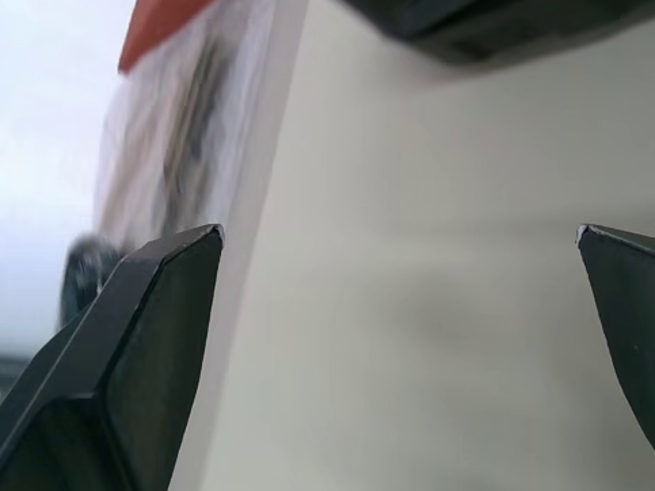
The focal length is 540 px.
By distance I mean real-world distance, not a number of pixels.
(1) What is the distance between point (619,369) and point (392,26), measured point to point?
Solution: 12.5 centimetres
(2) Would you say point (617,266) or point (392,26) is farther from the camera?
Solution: point (392,26)
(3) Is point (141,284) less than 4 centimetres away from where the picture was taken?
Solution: no
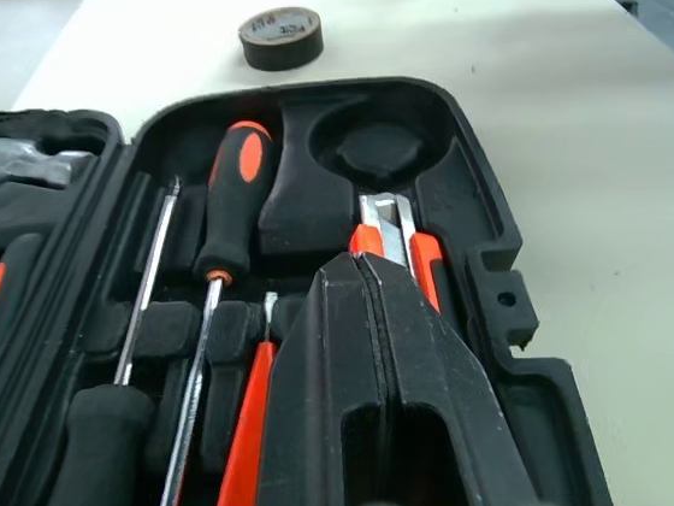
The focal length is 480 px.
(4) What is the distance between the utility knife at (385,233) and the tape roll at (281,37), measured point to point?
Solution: 18.5 centimetres
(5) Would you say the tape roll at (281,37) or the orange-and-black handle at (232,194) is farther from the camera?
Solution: the tape roll
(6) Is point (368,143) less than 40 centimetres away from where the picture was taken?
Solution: yes
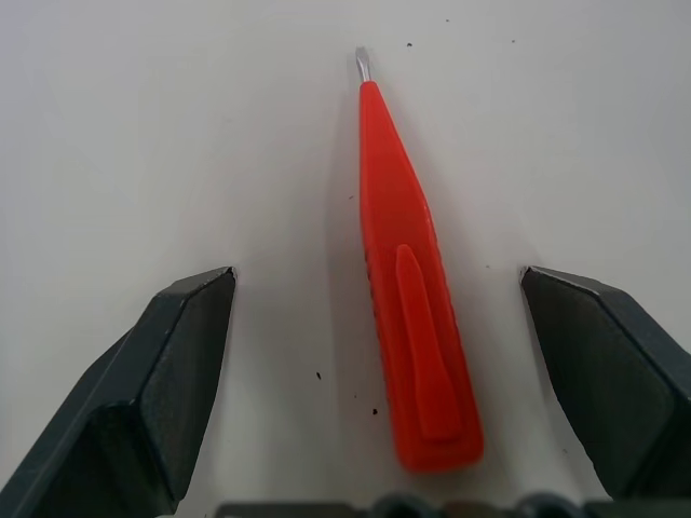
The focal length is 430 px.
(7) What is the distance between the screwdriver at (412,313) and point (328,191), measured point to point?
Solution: 4.1 centimetres
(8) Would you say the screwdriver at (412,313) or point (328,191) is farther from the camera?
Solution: point (328,191)
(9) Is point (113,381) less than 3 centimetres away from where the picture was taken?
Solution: no
